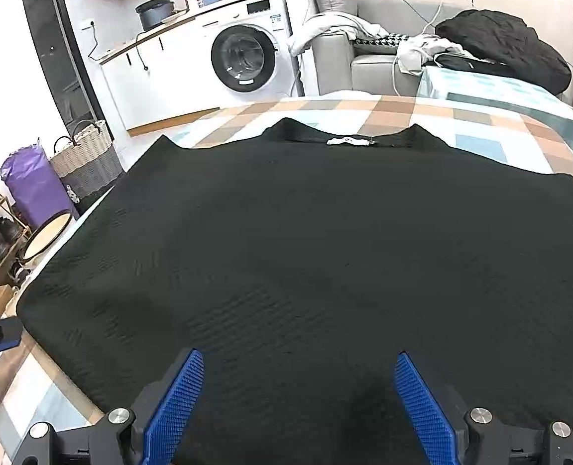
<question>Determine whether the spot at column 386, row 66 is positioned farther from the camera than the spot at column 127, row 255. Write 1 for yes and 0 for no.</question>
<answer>1</answer>
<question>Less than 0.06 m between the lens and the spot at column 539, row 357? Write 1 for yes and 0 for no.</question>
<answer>0</answer>
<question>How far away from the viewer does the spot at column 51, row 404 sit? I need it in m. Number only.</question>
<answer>0.15</answer>
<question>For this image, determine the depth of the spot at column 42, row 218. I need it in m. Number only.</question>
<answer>1.21</answer>
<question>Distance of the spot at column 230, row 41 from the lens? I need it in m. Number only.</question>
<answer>1.88</answer>
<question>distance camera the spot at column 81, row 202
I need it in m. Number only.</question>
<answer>1.48</answer>
